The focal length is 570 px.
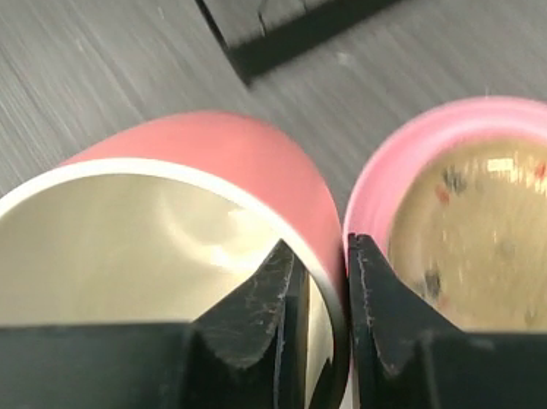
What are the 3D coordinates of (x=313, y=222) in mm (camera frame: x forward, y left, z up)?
(123, -9, -4)

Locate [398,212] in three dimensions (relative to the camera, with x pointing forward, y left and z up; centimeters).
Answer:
(36.8, -8.2, -0.5)

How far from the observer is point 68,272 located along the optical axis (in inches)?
6.32

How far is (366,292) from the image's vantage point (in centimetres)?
9.8

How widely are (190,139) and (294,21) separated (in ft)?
0.92

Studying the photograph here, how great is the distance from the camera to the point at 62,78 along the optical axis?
483 millimetres

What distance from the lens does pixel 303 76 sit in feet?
1.43

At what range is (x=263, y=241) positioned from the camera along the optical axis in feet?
0.70

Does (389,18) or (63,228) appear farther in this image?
(389,18)

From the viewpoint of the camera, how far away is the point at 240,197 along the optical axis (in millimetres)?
108

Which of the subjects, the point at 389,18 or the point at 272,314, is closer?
the point at 272,314

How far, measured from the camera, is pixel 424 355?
3.8 centimetres

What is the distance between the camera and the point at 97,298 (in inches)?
6.80

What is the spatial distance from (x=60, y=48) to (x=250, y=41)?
197mm

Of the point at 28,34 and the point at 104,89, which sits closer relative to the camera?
the point at 104,89

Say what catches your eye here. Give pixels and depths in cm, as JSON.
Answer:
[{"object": "pink mug", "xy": [151, 222], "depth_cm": 19.5}, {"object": "tan shallow dish", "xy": [508, 228], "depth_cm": 36.0}]

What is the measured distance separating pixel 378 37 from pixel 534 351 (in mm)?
425

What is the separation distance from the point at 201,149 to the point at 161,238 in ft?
0.29
